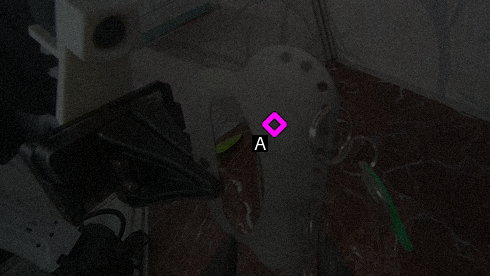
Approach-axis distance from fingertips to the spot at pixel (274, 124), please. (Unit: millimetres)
31 mm ahead.
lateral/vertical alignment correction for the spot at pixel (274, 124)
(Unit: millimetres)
Jog 2 mm right and 34 mm up.
